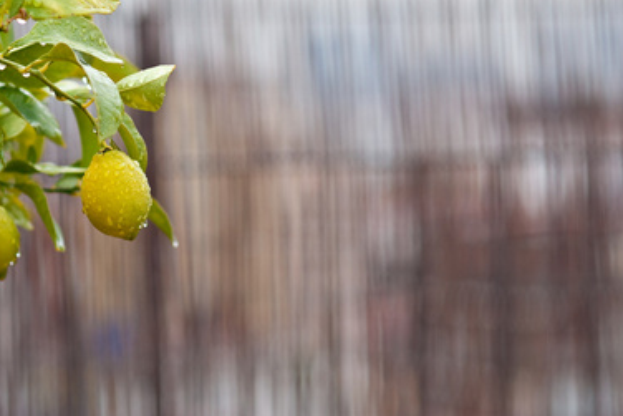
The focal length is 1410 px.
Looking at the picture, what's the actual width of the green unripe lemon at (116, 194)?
roughly 53 mm
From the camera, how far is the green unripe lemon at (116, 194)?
Roughly 1099 mm from the viewpoint.
